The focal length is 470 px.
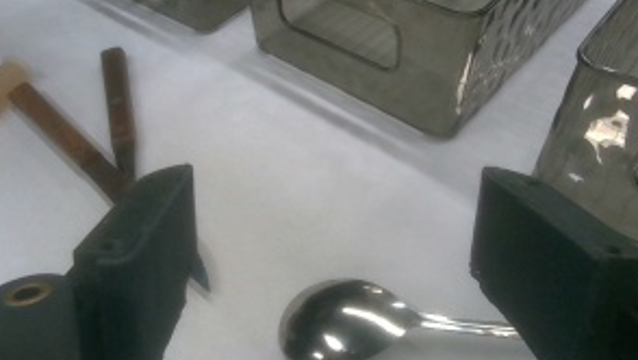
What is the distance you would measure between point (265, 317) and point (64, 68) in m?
0.24

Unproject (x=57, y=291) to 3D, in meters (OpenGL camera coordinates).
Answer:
(-0.036, -0.015, -0.063)

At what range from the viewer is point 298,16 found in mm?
273

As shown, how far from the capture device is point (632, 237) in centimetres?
20.8

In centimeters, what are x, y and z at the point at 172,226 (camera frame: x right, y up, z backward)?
(-2.6, -0.8, -8.3)

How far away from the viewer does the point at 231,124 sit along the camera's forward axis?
10.74 inches

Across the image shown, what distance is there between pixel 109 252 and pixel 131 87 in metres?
0.26

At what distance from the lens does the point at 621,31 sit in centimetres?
23.2

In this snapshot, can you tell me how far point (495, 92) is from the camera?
0.28 meters

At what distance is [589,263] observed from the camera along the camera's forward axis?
7.2 centimetres

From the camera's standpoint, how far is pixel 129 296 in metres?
0.07

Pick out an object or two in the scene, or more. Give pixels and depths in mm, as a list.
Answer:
- shiny metal spoon (339, 322): 186 mm

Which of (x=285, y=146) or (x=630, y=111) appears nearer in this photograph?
(x=630, y=111)

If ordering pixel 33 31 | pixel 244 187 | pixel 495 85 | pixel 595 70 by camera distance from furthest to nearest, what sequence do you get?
1. pixel 33 31
2. pixel 495 85
3. pixel 244 187
4. pixel 595 70

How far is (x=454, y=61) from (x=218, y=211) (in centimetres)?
13.3

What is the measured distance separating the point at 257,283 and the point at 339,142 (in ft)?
0.31

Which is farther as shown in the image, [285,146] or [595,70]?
[285,146]

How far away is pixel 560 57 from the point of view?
11.73 inches
